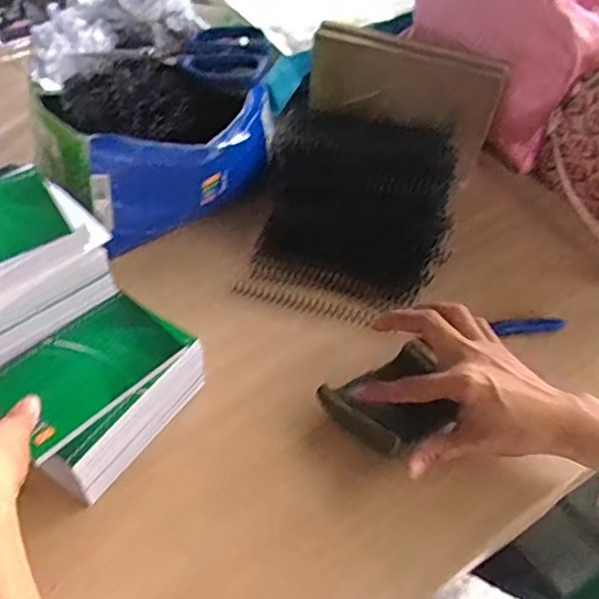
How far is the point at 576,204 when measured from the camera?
0.661 metres

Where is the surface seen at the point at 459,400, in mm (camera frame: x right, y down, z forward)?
(113, 73, 454)

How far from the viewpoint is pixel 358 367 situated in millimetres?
517

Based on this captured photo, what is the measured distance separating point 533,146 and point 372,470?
415mm

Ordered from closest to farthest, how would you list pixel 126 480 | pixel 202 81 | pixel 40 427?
1. pixel 40 427
2. pixel 126 480
3. pixel 202 81

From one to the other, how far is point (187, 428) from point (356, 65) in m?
0.439

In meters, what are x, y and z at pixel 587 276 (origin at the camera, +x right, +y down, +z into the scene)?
(0.279, -0.021, 0.633)

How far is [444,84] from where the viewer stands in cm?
68.7

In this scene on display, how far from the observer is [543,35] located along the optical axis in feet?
2.044

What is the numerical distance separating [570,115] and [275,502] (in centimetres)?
47.2

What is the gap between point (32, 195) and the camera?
43.9 cm

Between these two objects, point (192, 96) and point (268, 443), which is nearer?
point (268, 443)

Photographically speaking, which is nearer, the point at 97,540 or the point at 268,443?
the point at 97,540

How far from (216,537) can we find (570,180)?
512 mm

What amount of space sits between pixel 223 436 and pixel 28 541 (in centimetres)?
15.7

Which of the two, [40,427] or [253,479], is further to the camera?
[253,479]

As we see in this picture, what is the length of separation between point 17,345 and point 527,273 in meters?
0.477

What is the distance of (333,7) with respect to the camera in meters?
0.898

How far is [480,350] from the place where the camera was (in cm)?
47.2

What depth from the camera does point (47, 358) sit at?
45.2cm

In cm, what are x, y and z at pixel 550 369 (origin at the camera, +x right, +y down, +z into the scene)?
(21.3, 6.1, 55.1)

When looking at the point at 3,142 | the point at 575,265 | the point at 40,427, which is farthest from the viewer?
the point at 3,142

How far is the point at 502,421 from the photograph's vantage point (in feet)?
1.473
